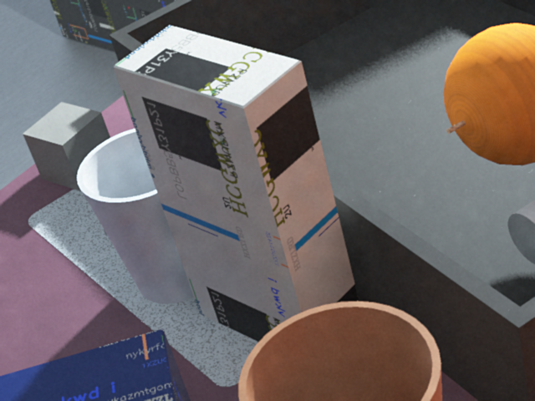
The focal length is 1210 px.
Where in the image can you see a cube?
[65, 142]

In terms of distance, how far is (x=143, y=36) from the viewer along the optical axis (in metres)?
0.780

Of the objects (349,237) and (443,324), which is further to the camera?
(349,237)

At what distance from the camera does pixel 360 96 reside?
31.00 inches

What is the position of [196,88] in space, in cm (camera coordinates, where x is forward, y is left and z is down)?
(53.0, 3.1, -4.9)

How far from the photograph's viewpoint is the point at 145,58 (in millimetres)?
562

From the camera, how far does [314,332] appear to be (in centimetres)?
48.7

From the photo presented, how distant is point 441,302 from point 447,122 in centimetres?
21.9

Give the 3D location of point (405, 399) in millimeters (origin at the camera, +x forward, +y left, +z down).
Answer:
(495, -57, 81)

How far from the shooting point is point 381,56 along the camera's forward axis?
82.0cm

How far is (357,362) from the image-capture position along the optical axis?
49.5 centimetres

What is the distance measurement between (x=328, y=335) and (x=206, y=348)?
16.2 centimetres

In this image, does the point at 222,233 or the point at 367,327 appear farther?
the point at 222,233

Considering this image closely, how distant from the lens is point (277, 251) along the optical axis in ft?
1.848

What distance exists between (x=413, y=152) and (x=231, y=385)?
19.8 cm

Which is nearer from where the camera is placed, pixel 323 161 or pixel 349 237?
pixel 323 161

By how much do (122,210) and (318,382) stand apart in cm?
17.1

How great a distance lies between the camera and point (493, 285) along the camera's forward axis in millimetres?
624
